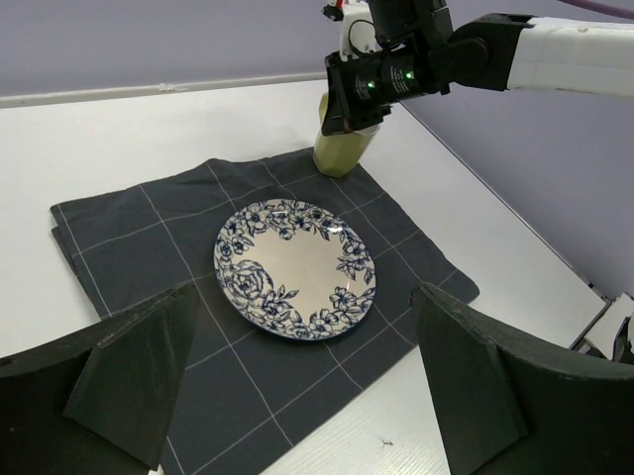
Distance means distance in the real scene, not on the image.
distance from the spot at column 34, row 449 to the spot at column 455, row 16?
Around 95.0 cm.

Is the spot at column 455, row 16 out past 200 cm from the camera? Answer yes or no.
No.

Measure the straight-line distance from the spot at column 428, row 317 to the spot at column 52, row 46.
Around 65.2 cm.

